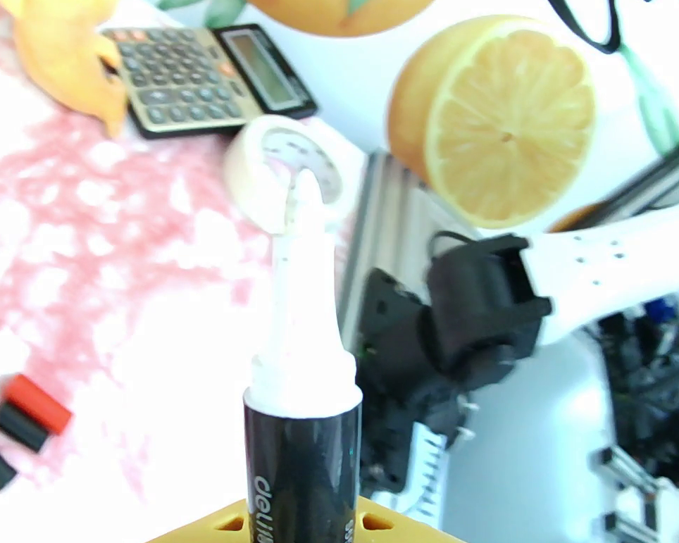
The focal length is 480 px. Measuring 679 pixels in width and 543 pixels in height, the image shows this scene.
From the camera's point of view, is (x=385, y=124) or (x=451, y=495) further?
(x=385, y=124)

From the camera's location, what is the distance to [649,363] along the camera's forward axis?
2665 mm

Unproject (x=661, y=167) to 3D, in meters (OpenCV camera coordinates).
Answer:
(0.458, -0.147, 0.533)

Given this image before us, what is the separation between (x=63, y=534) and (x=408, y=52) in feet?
1.79

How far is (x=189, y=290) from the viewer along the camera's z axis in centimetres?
30.6

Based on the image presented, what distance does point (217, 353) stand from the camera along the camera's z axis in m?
0.30

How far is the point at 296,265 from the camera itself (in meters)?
0.06

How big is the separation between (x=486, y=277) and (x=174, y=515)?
0.23 meters

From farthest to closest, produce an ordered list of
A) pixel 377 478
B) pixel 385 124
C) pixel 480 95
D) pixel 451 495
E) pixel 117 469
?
pixel 385 124 → pixel 480 95 → pixel 451 495 → pixel 377 478 → pixel 117 469

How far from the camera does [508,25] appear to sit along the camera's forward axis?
0.45 meters

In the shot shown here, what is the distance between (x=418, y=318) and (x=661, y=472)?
8.691 feet

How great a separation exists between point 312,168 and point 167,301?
0.636 ft

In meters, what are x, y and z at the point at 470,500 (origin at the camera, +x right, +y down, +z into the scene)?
(0.122, 0.204, 0.380)

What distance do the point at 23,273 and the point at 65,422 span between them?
0.310 ft

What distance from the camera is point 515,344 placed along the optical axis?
0.28m

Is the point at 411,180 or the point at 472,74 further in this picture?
the point at 411,180

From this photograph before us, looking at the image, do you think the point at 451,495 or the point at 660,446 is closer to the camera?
the point at 451,495

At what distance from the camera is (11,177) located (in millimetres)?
250

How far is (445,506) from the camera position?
35.7cm

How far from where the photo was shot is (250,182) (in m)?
0.36

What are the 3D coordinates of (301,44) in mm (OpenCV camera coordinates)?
(-41, -266, 512)

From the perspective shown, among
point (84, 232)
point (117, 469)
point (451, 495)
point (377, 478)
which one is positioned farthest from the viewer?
point (451, 495)

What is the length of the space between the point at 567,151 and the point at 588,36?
0.522ft
